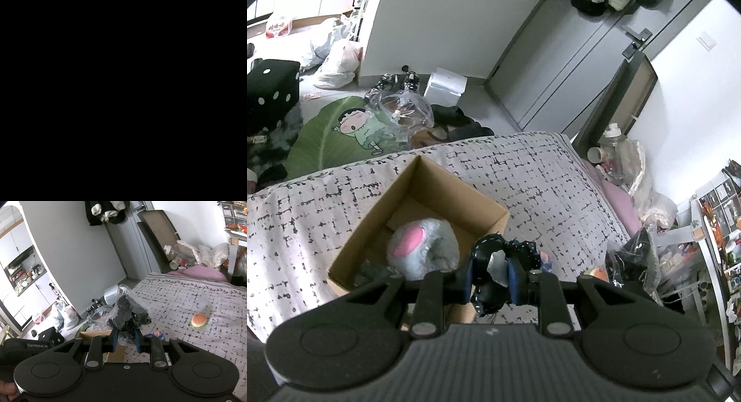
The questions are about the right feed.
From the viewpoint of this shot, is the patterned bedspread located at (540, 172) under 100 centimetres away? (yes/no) yes
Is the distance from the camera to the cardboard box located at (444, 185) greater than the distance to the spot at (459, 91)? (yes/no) no
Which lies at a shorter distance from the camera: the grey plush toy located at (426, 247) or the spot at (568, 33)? the grey plush toy located at (426, 247)
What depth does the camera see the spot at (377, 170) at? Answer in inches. 13.6 inches
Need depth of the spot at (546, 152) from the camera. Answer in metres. 0.593 metres
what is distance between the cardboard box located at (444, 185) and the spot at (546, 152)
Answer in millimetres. 365 millimetres
